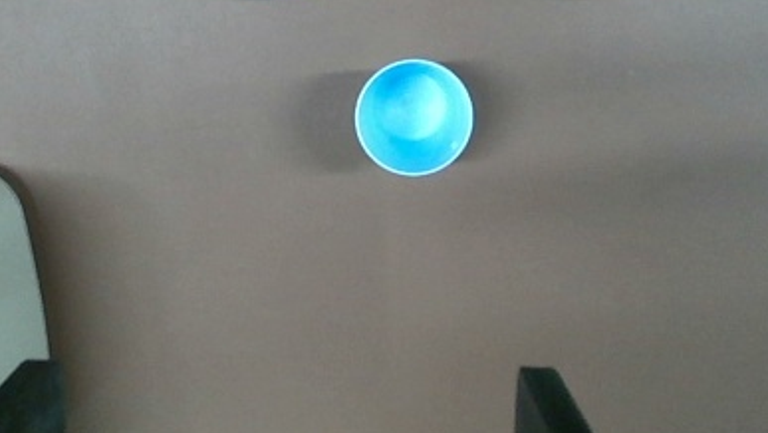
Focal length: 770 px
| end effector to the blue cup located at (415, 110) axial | 16.6 in. |
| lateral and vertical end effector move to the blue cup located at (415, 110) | Right: 2.6 in, up: 1.2 in. |
